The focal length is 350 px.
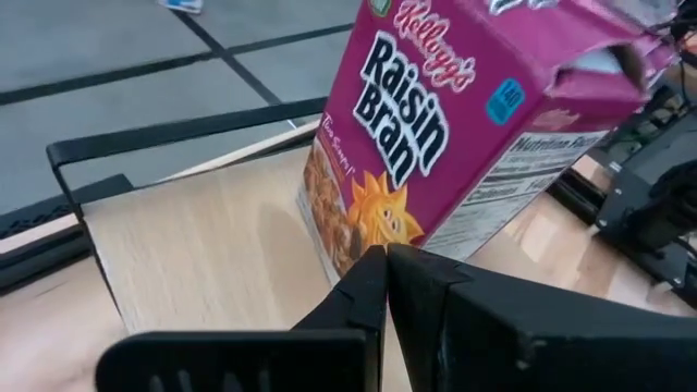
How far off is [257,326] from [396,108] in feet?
0.31

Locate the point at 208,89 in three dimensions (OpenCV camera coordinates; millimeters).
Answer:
(-681, -521, 1673)

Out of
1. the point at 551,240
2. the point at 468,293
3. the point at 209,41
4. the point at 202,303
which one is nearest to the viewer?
the point at 468,293

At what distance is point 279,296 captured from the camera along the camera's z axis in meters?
0.14

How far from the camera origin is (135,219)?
145 millimetres

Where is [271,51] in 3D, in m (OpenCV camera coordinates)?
(-0.461, -0.853, 2.031)

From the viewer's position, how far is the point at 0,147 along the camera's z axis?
117.9cm

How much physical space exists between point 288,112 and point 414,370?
140 millimetres

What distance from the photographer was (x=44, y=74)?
141.0cm

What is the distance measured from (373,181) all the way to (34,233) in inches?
11.18

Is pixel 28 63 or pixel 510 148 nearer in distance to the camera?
pixel 510 148

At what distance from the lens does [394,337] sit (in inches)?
5.91

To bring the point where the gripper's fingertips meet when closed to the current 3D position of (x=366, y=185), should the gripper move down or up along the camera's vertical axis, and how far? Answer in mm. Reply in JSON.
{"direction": "up", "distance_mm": 24}

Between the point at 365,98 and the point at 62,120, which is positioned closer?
the point at 365,98

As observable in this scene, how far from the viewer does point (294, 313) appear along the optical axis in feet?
0.47

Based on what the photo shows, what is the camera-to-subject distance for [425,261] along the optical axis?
84 millimetres

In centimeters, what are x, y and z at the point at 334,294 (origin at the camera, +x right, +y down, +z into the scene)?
(-0.3, 1.9, 7.1)

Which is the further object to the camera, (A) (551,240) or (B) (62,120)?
(B) (62,120)

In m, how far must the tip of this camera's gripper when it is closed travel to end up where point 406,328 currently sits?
0.03

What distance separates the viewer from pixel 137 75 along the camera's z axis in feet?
5.20

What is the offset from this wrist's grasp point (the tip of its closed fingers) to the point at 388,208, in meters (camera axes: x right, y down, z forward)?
(0.003, -0.016, 0.015)

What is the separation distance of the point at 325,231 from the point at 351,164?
0.04 metres

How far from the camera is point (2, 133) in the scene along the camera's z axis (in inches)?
47.68

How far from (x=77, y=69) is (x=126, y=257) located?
1.82m

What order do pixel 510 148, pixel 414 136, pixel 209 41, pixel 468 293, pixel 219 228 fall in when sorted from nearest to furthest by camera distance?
pixel 468 293 < pixel 510 148 < pixel 414 136 < pixel 219 228 < pixel 209 41

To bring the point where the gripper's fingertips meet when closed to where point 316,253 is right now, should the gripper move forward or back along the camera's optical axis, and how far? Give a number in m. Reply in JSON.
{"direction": "forward", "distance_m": 0.056}

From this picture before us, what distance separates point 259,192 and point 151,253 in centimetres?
5.7
